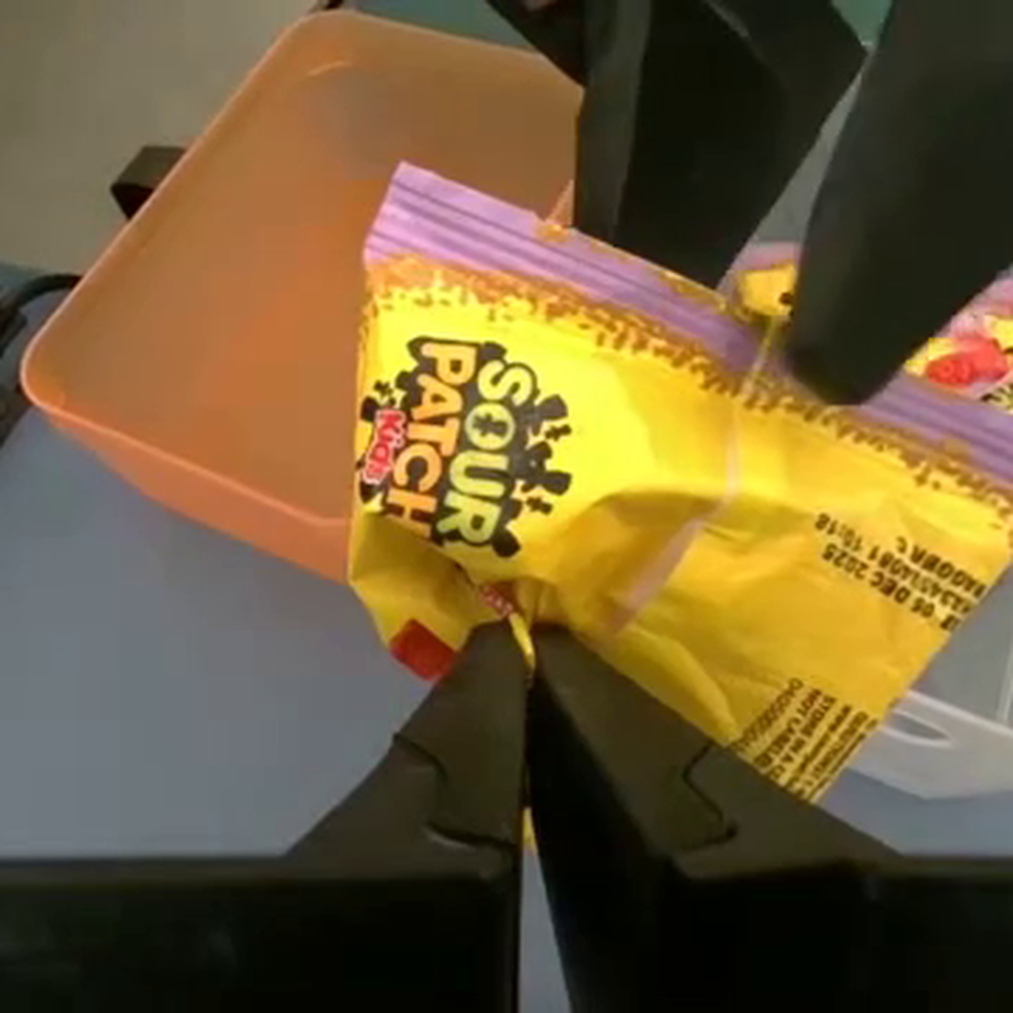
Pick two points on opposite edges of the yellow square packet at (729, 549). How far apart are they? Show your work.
Actual span ≈ 6.8 cm
Edge pixels: (360, 395), (944, 639)
Apparent span = sqrt((944 - 360)^2 + (639 - 395)^2) = 633 px
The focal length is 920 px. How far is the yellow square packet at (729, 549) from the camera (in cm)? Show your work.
Depth = focal length * actual span / apparent span = 920 * 6.8 / 633 = 9.9 cm
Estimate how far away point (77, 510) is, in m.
0.321
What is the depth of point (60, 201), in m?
1.595
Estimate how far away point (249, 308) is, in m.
0.352
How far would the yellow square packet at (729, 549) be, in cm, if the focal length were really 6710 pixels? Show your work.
Depth = focal length * actual span / apparent span = 6710 * 6.8 / 633 = 72.1 cm
